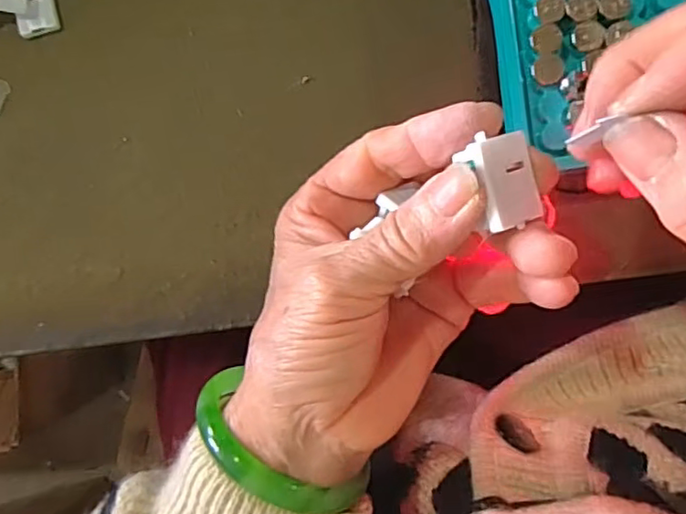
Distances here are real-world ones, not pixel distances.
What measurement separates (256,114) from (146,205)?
0.068 meters

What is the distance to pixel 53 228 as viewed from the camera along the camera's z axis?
0.928 ft

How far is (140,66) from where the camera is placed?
27.8 centimetres

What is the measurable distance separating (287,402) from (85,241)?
0.489 feet

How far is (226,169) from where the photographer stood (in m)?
0.276

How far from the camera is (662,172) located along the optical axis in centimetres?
14.8

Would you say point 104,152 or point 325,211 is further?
point 104,152

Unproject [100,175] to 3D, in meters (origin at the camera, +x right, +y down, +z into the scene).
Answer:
(-0.118, -0.040, 0.279)

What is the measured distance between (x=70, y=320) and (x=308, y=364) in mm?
153

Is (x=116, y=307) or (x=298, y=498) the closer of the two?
(x=298, y=498)

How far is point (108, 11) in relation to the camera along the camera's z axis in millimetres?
278

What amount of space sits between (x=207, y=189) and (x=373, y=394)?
0.131 meters

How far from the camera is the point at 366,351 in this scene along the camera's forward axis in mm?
189

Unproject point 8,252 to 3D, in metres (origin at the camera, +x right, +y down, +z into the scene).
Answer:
(-0.167, -0.002, 0.283)

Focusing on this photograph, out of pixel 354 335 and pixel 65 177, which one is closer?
pixel 354 335

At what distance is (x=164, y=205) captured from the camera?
0.277 meters

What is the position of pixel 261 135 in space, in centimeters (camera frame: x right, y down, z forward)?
(-3.9, -5.7, 27.6)

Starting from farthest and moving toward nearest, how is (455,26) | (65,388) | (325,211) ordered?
(65,388)
(455,26)
(325,211)

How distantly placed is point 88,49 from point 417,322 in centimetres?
20.4

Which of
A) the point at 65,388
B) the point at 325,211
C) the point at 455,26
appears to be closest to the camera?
the point at 325,211

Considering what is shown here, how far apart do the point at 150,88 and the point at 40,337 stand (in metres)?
0.133

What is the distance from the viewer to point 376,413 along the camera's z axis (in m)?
0.205

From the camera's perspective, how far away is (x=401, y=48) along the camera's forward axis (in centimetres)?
27.3
